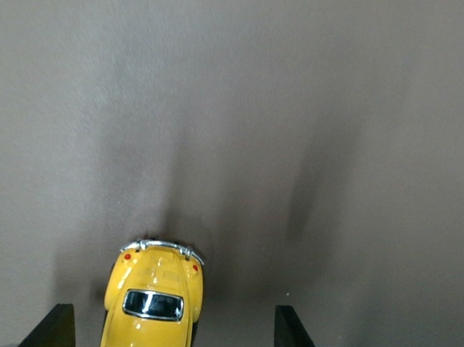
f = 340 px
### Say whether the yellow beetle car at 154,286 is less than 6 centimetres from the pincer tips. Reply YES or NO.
YES

